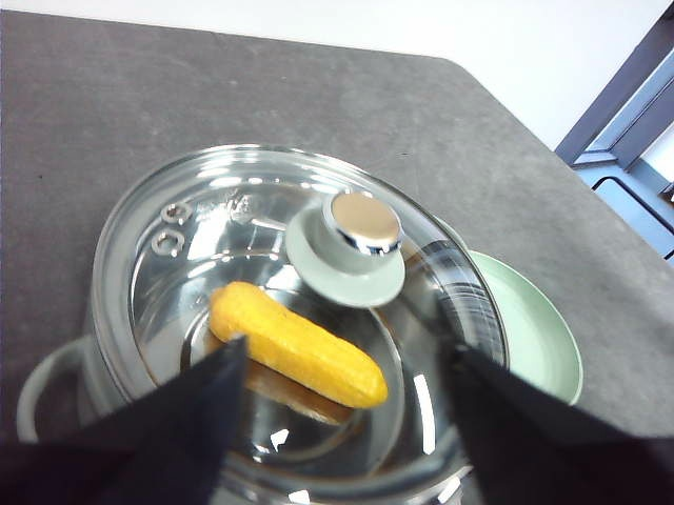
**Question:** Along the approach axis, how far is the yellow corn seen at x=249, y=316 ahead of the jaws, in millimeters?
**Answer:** 163 millimeters

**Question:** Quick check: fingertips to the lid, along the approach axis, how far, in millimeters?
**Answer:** 141 millimeters

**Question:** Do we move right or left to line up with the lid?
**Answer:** Left

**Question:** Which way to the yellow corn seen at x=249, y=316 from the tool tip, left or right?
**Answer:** Left

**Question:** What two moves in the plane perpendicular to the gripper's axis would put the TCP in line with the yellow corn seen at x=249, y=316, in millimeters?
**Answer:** Left: 62 millimeters / down: 76 millimeters

